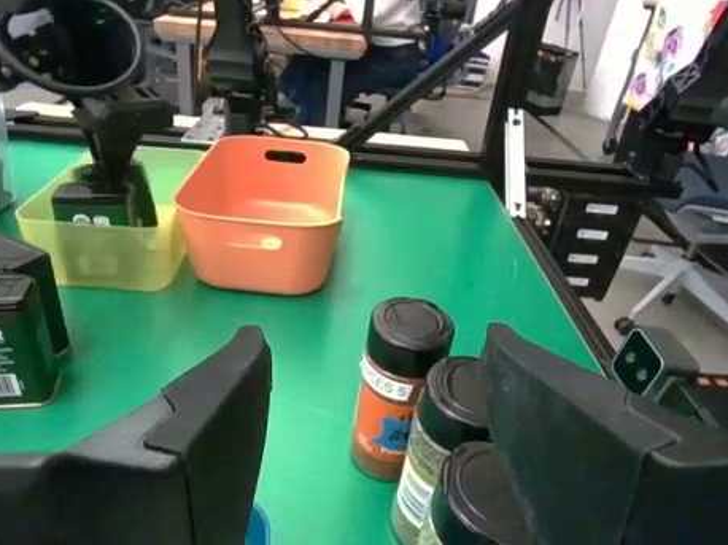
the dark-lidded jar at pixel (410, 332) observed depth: 0.265 m
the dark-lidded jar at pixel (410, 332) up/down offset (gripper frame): down 0.068 m
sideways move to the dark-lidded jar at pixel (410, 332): right 0.033 m
